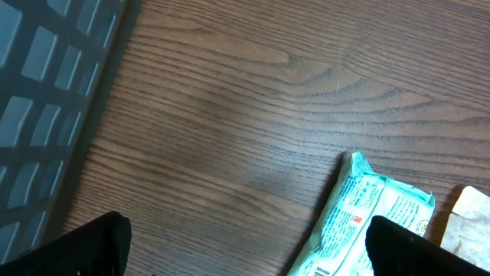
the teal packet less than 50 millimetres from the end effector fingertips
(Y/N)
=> N
